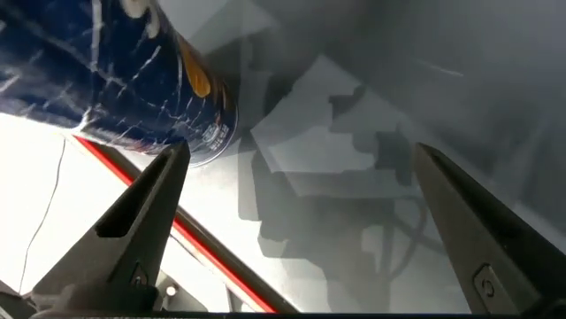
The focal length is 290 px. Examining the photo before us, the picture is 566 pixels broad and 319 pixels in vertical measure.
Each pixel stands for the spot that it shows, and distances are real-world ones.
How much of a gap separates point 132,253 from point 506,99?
0.812ft

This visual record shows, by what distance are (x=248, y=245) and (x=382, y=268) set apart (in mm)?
90

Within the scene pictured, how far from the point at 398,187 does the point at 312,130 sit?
0.232ft

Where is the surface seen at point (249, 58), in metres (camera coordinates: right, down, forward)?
(-0.024, -0.073, 0.213)

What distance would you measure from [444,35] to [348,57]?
72mm

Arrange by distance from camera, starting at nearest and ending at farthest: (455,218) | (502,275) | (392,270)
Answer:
(502,275) < (455,218) < (392,270)

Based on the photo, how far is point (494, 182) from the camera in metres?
0.20

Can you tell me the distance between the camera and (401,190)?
0.20m

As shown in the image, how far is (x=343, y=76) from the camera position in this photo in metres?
0.21

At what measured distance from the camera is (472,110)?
0.21 m

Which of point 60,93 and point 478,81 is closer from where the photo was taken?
point 60,93

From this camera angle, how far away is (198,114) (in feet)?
0.45

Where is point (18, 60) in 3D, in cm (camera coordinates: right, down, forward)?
(-5.6, -2.0, 6.1)

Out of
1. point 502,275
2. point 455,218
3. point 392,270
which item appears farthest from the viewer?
point 392,270

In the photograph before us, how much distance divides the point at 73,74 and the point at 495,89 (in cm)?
24.7

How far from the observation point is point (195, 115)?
0.14 meters

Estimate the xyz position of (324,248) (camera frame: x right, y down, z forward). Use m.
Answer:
(0.028, 0.061, 0.195)

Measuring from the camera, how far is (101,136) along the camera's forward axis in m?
0.10

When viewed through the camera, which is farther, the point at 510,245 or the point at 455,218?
the point at 455,218

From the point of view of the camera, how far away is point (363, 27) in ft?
0.70

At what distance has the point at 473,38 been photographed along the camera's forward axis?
0.21m

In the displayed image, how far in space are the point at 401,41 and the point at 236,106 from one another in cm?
13.0

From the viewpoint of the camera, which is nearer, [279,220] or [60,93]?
[60,93]
